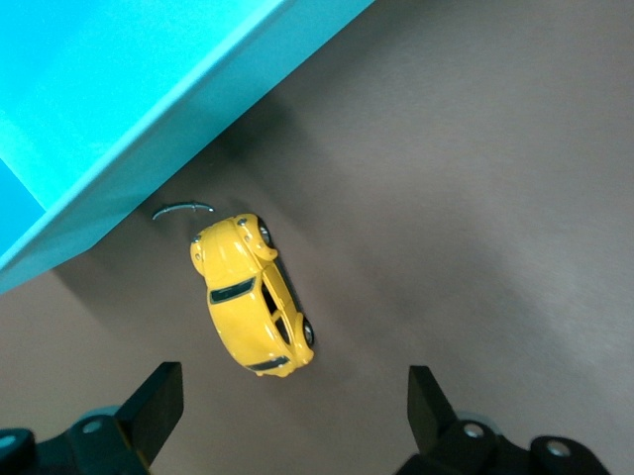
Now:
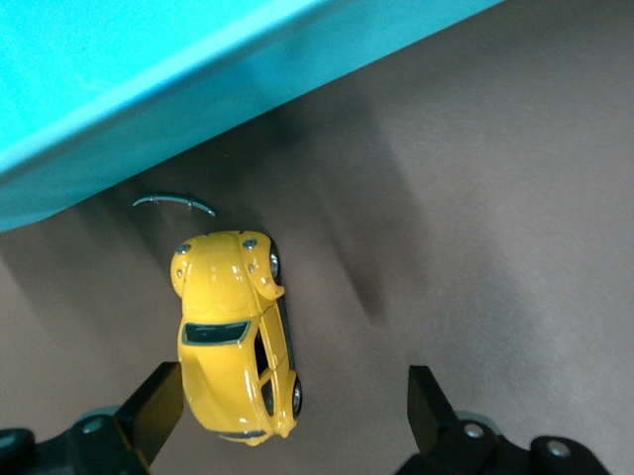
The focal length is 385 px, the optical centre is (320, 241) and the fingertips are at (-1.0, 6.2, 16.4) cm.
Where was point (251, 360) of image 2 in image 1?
[262, 303]
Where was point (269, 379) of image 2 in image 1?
[280, 316]
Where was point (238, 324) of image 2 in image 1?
[247, 280]
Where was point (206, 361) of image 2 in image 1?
[229, 312]
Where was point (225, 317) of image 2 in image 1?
[237, 278]
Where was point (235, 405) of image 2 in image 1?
[259, 341]
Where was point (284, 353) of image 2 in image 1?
[289, 299]
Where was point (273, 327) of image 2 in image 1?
[275, 279]
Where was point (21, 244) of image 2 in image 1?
[78, 270]
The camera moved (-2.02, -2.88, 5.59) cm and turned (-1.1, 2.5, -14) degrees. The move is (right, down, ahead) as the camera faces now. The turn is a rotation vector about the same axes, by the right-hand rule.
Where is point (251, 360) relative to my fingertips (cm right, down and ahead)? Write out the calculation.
Same point in image 1: (262, 303)
Lens distortion: small
With the camera's turn undone = (262, 303) rotated by (1.1, -2.5, 14) degrees = (233, 278)
Parallax in y = 278 − 360 = -82 px
Pixels from centre = 278 − 241 = 37 px
Depth = (focal length × move down − pixels from centre × move ahead) ÷ parallax = (385 × (-2.88) − 37 × 5.59) ÷ (-82) = (-1108.8 − 206.83) ÷ (-82) = -1315.63 ÷ (-82) = 16.0 cm
Right of the camera = (x − centre x) × depth ÷ focal length = (251 − 320) × 16.0 ÷ 385 = -2.9 cm
Down from the camera = (y − centre y) × depth ÷ focal length = (360 − 241) × 16.0 ÷ 385 = 4.9 cm
Offset = (right, down, depth) − fingertips = (-2.9, 4.9, 16.0) − (-1.0, 6.2, 16.4) = (-1.9, -1.3, -0.4) cm
Between the fingers? maybe
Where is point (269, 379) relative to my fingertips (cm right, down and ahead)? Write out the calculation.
Same point in image 1: (280, 316)
Lens distortion: small
With the camera's turn undone = (280, 316) rotated by (1.1, -2.5, 14) degrees = (247, 295)
Parallax in y = 295 − 379 = -84 px
Pixels from centre = 295 − 241 = 54 px
Depth = (focal length × move down − pixels from centre × move ahead) ÷ parallax = (385 × (-2.88) − 54 × 5.59) ÷ (-84) = (-1108.8 − 301.86) ÷ (-84) = -1410.66 ÷ (-84) = 16.8 cm
Right of the camera = (x − centre x) × depth ÷ focal length = (269 − 320) × 16.8 ÷ 385 = -2.2 cm
Down from the camera = (y − centre y) × depth ÷ focal length = (379 − 241) × 16.8 ÷ 385 = 6.0 cm
Offset = (right, down, depth) − fingertips = (-2.2, 6.0, 16.8) − (-1.0, 6.2, 16.4) = (-1.2, -0.2, 0.4) cm
Between the fingers? yes
